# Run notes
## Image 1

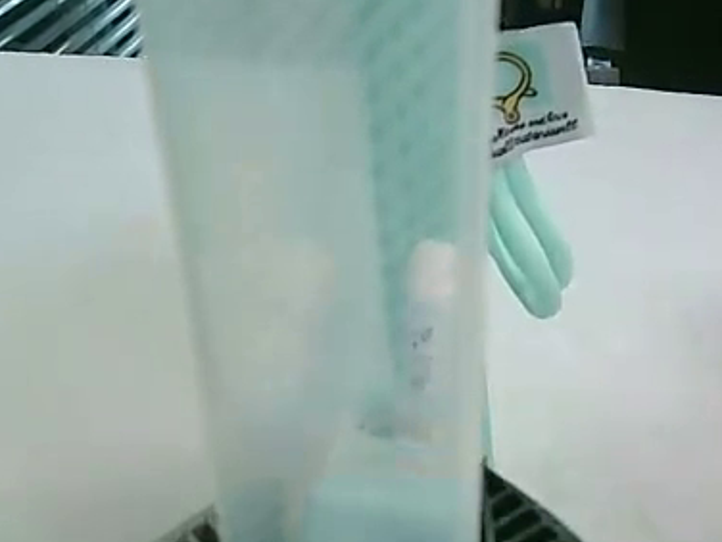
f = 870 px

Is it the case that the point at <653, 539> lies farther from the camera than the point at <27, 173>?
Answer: no
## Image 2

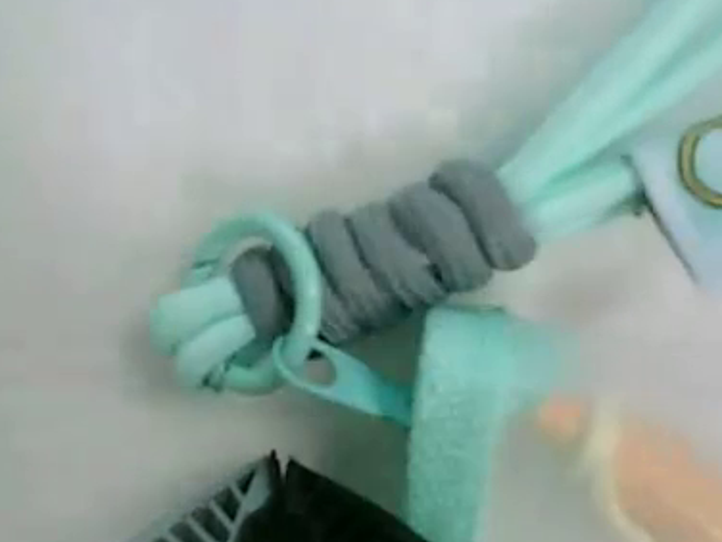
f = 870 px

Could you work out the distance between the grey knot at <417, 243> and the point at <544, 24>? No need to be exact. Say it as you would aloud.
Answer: four centimetres
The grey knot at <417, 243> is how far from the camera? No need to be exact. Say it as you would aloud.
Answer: fourteen centimetres
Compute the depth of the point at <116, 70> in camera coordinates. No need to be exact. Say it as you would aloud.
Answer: fourteen centimetres
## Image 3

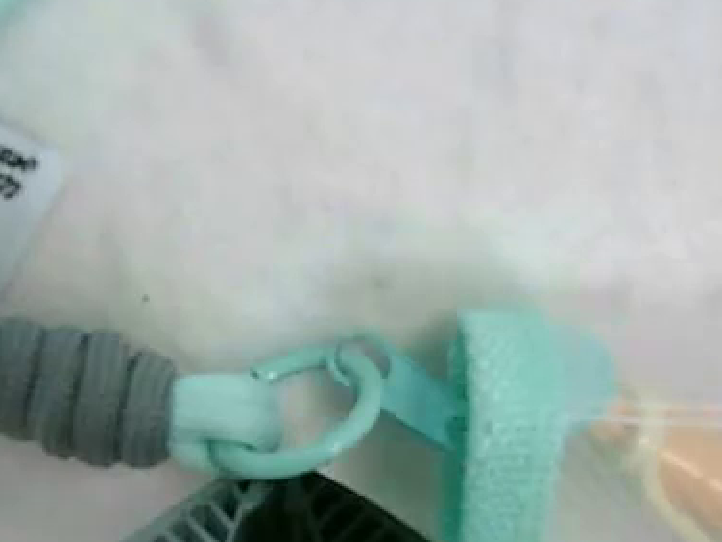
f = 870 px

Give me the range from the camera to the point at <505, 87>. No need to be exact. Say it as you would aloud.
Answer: thirteen centimetres
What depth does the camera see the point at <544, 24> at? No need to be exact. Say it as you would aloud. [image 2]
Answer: fourteen centimetres
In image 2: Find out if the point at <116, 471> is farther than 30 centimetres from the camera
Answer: no
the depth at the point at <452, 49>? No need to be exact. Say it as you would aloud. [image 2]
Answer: fourteen centimetres
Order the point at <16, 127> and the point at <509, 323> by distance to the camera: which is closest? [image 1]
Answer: the point at <509, 323>
